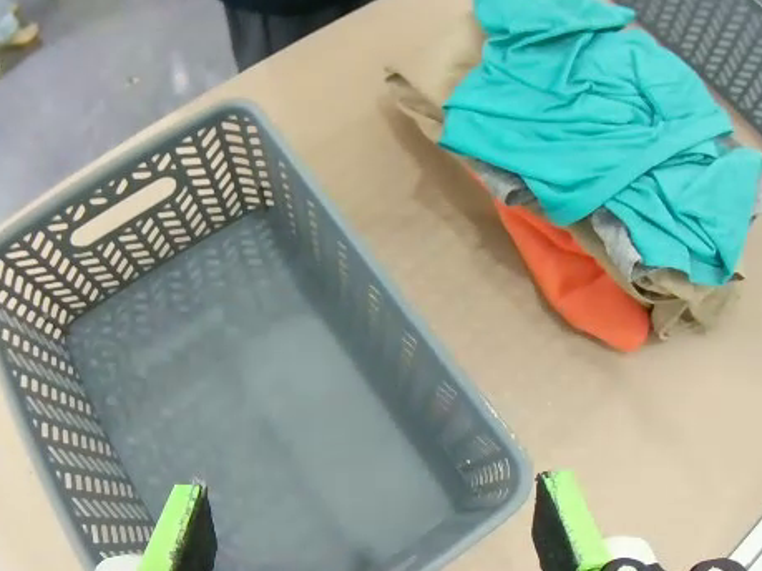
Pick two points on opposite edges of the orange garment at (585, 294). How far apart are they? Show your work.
Actual size ≈ 15.3 cm
Endpoints: (497, 209), (640, 346)
Size in the image = √((640 - 497)² + (346 - 209)²) = 198 px
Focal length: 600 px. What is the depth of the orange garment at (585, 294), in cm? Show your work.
Depth = focal length · actual size / size in the image = 600 · 15.3 / 198 = 46.4 cm
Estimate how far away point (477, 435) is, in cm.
32.1
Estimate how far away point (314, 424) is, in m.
0.42
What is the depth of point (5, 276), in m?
0.36
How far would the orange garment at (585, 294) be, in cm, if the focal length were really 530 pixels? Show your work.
Depth = focal length · actual size / size in the image = 530 · 15.3 / 198 = 41.0 cm
